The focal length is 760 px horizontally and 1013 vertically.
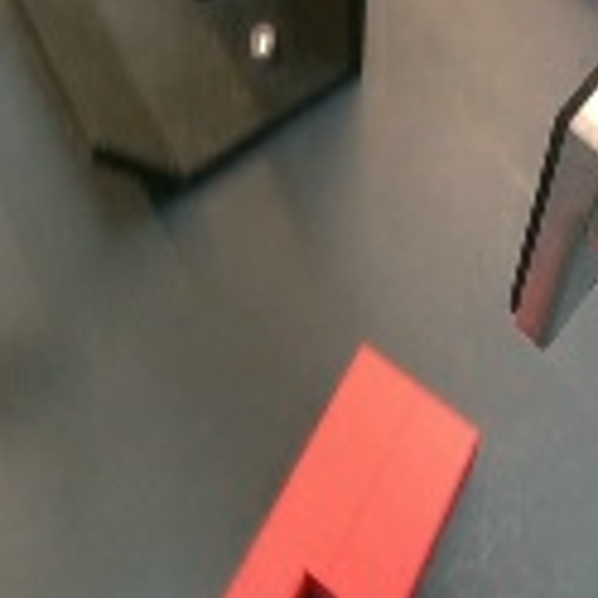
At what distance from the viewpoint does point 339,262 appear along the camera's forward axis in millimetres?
254

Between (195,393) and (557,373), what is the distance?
0.372 ft

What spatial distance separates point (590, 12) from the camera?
0.972ft

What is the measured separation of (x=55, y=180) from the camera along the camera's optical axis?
0.273m

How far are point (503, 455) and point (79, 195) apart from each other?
0.523ft

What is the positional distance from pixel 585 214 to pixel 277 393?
0.136m

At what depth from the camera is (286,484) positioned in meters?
0.224

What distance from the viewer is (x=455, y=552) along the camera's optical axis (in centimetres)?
21.4

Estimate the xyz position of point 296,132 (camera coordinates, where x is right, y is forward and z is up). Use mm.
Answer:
(-1, 277, 46)

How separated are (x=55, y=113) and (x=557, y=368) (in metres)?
0.194

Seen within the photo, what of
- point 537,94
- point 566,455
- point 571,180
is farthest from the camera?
point 537,94

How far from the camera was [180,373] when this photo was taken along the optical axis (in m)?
0.241

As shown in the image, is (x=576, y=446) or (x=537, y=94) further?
(x=537, y=94)

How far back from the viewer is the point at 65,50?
25.6cm

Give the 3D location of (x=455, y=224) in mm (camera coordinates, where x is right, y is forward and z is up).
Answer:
(54, 258, 20)

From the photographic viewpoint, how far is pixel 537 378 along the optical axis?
233mm

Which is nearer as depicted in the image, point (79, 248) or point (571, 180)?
point (571, 180)

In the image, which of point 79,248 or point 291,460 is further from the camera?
point 79,248

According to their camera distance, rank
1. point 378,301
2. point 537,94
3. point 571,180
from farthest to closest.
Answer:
point 537,94 → point 378,301 → point 571,180

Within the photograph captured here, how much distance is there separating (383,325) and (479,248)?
4.0 cm

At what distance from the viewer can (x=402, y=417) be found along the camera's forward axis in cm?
21.4

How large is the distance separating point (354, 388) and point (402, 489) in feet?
0.086

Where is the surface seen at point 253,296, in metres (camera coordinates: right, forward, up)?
(-0.015, 0.250, 0.001)
